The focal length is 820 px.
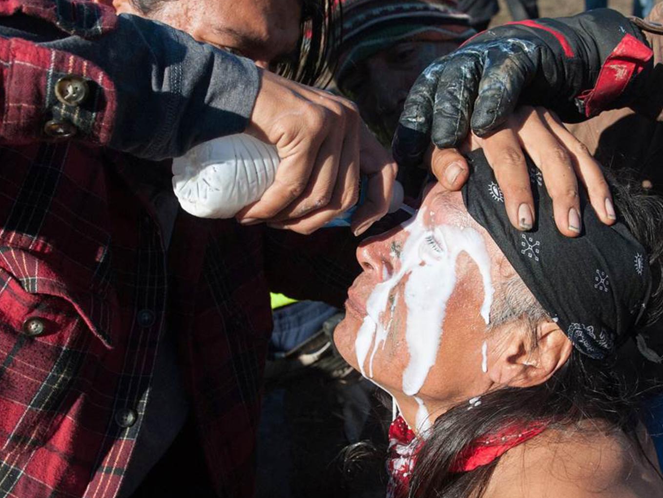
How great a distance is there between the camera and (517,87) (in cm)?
165

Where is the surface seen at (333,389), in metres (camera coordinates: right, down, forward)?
(0.01, 0.60, 3.51)

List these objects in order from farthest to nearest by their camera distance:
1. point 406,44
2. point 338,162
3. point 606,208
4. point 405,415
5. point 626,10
point 626,10
point 406,44
point 405,415
point 606,208
point 338,162

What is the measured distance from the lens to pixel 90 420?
158 cm

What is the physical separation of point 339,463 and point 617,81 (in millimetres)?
1849

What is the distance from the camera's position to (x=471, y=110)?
5.52 feet

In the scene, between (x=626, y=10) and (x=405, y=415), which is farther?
(x=626, y=10)

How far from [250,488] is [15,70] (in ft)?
4.47

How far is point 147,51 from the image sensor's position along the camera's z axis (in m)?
1.14

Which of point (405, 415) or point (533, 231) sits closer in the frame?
point (533, 231)

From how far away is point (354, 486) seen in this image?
3.29m

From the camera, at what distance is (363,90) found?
3.07 m

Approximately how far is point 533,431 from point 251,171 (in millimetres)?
873

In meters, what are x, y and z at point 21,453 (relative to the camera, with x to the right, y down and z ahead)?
(-0.57, 0.37, 1.48)

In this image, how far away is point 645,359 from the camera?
2340mm

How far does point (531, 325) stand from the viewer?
1747mm

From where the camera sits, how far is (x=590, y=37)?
1.82 meters

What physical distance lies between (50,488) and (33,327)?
32 centimetres

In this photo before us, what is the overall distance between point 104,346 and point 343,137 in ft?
2.18

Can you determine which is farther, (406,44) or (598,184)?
(406,44)

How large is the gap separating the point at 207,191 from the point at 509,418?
87 centimetres

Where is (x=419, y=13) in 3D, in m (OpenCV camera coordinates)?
(0.31, -0.84, 2.95)

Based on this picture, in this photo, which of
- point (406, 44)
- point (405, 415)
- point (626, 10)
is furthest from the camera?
point (626, 10)
